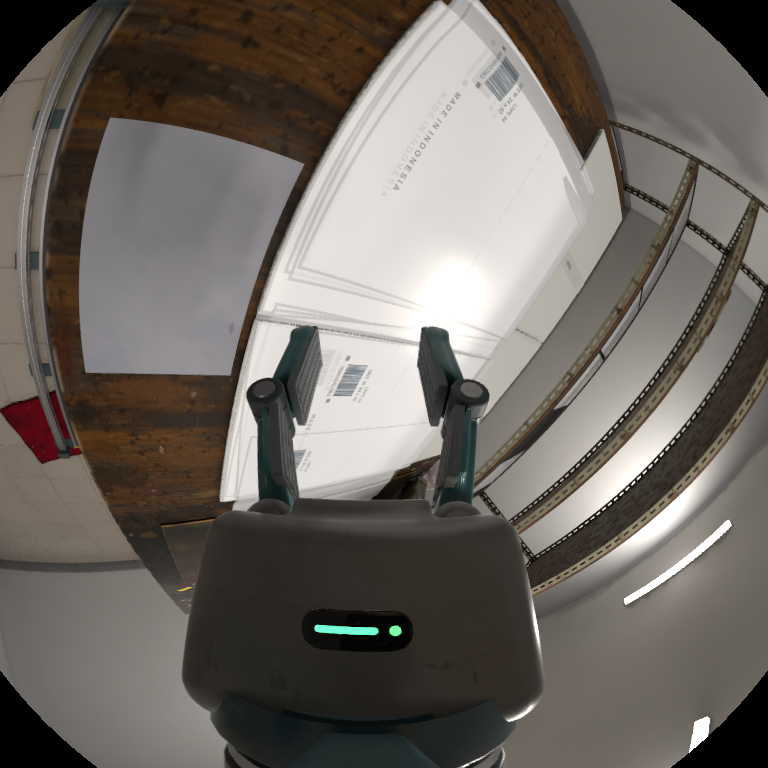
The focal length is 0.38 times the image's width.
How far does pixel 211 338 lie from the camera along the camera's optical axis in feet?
0.749

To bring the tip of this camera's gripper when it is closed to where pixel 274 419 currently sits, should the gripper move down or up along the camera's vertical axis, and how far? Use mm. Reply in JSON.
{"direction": "down", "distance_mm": 23}

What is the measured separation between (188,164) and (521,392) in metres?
3.347

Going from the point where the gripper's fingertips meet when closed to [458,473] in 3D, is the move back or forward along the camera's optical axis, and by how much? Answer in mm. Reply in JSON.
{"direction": "back", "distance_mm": 58}

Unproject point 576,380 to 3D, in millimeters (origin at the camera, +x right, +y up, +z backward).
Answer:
(839, 15, -1067)

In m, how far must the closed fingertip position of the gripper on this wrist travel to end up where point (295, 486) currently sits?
0.069

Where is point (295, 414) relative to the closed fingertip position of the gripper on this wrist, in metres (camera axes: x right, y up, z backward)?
(-0.029, -0.023, 0.021)

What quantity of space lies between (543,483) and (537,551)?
2.899 feet

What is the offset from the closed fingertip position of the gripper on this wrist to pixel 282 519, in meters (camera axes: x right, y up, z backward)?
(-0.014, -0.039, 0.082)

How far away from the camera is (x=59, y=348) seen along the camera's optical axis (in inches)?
5.15

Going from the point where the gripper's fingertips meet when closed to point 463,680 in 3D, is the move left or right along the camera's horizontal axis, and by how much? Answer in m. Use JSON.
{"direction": "right", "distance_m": 0.020}

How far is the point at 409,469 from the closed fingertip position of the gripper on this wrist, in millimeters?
701

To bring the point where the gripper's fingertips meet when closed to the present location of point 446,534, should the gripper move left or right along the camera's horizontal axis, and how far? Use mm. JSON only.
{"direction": "right", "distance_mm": 19}

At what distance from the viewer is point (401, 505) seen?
6.1 centimetres

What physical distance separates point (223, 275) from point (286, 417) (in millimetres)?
164

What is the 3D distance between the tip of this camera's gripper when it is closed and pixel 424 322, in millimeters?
238

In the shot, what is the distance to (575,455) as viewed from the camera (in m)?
2.511

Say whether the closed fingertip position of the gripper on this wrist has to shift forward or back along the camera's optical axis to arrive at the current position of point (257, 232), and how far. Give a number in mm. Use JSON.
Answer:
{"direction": "forward", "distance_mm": 53}

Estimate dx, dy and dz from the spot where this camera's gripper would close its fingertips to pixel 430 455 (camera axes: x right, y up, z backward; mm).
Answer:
(135, -208, -635)

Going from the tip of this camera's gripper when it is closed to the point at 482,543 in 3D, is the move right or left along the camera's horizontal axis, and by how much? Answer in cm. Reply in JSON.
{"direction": "right", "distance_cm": 2.7}
